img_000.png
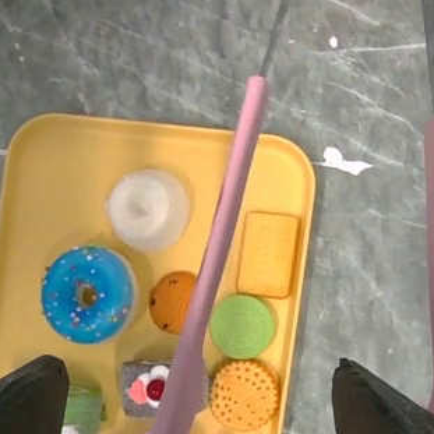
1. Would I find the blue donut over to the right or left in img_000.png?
Left
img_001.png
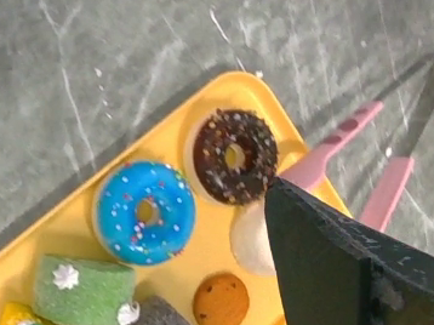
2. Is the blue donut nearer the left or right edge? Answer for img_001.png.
Left
